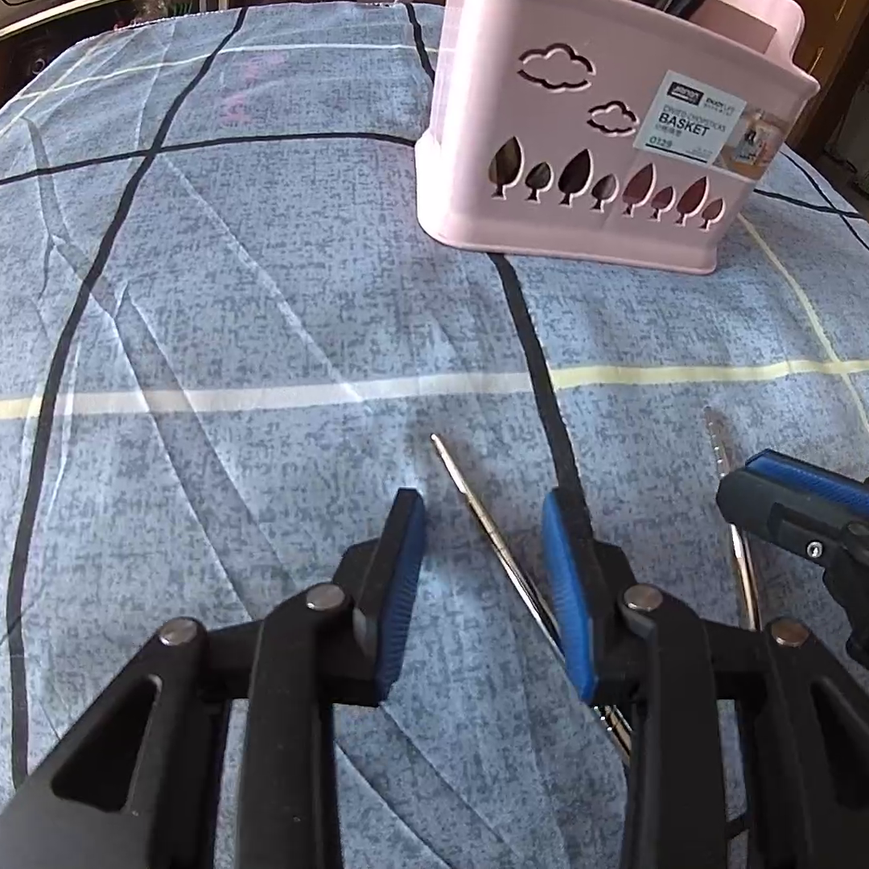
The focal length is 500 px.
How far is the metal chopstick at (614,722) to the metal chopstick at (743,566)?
65 mm
